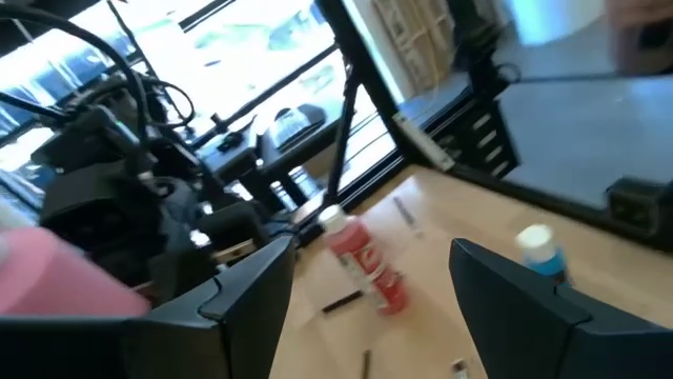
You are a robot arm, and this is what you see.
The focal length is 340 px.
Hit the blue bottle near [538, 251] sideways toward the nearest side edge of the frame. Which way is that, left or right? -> right
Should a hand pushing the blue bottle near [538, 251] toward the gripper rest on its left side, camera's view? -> no
